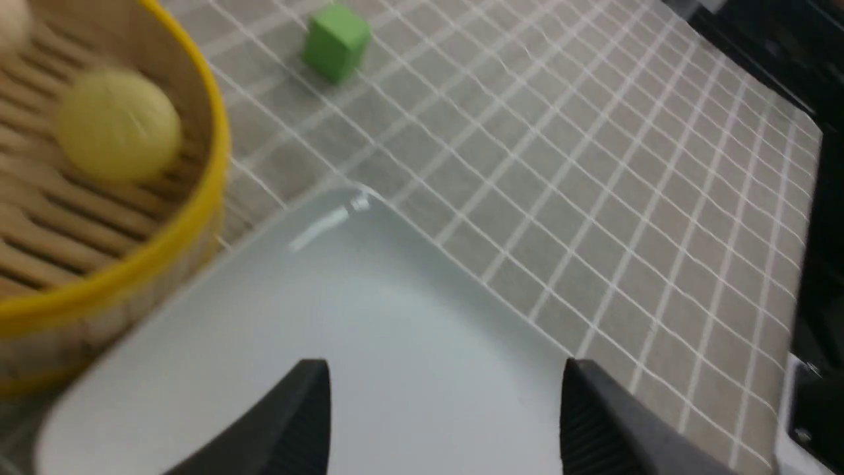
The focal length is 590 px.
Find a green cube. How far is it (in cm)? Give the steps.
Position in the image: (338, 30)
Opposite edges: (310, 25), (361, 60)
Size in the image = √((361 − 310)² + (60 − 25)²) = 62 px
Physical size ≈ 4.2 cm
Distance = focal length × physical size / size in the image = 590 × 4.2 / 62 = 40.0 cm
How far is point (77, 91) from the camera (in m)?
0.256
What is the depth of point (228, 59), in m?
0.381
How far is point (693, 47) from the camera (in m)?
0.746
